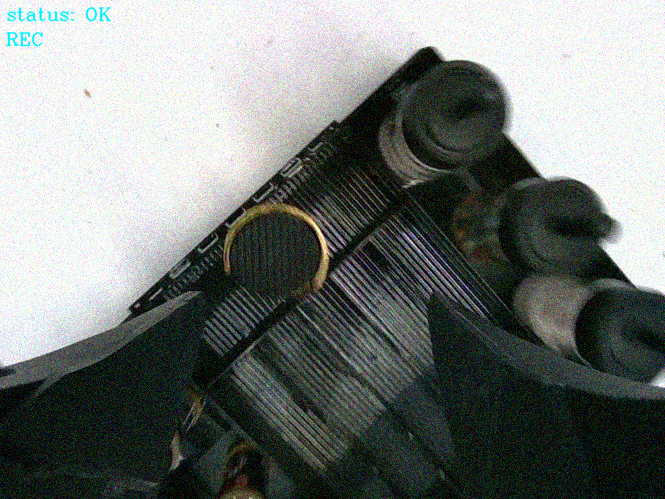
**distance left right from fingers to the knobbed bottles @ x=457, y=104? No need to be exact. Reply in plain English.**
For the knobbed bottles @ x=457, y=104: 78 mm to the right.

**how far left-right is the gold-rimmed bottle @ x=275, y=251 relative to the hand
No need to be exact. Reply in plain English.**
That's 18 mm to the left.

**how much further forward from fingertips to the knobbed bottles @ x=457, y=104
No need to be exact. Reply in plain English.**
Close to 135 mm.

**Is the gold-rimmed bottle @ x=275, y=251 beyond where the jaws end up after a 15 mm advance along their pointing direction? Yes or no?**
Yes

